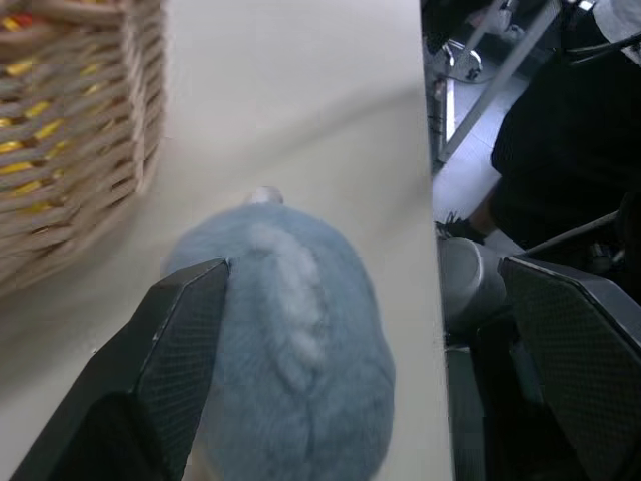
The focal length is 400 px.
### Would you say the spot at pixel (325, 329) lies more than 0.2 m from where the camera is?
no

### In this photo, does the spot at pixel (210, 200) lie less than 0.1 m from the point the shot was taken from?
no

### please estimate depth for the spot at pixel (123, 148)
0.136 m

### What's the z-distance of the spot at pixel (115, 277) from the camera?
0.154 m

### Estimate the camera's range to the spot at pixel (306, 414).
0.085 m

